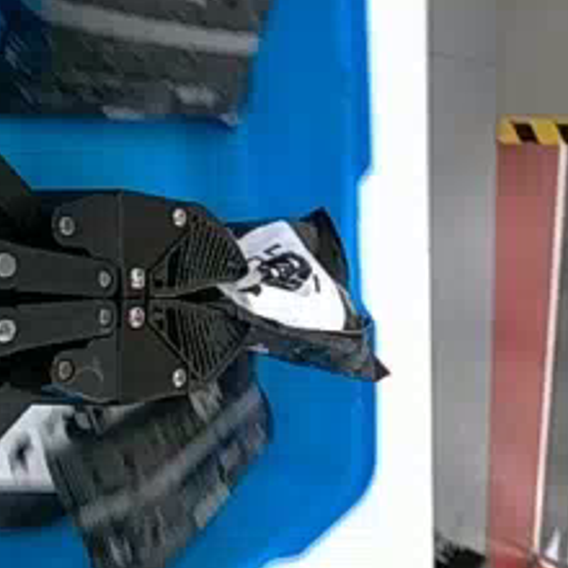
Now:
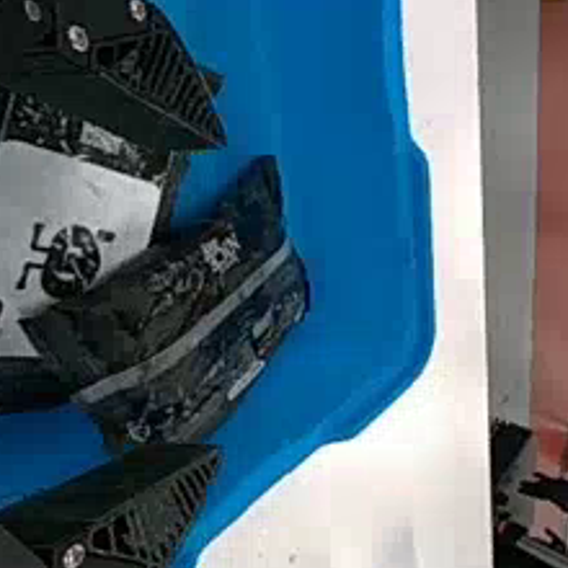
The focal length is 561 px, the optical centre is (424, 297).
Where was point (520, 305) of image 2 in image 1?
[476, 424]
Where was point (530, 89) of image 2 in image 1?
[487, 221]
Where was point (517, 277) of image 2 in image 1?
[474, 396]
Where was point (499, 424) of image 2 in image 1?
[453, 550]
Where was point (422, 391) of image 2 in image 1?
[368, 515]
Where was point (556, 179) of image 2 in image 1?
[512, 302]
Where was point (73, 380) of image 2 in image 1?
[75, 506]
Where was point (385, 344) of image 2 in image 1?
[335, 475]
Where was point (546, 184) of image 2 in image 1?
[502, 307]
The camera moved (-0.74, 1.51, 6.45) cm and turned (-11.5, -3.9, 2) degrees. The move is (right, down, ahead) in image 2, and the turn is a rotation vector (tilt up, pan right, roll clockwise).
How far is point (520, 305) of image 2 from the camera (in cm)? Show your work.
Match in image 1: (476, 424)
Lens distortion: small
Without the rotation = (476, 424) rotated by (11.5, 3.9, -2) degrees = (516, 307)
Parallax in x = 516 - 520 = -4 px, too small to triangulate
Depth: about 260.0 cm
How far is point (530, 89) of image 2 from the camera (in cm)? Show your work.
Match in image 1: (487, 221)
Lens distortion: small
Without the rotation = (487, 221) rotated by (11.5, 3.9, -2) degrees = (525, 97)
Parallax in y = 97 - 89 = 8 px, too small to triangulate
Depth: about 220.1 cm
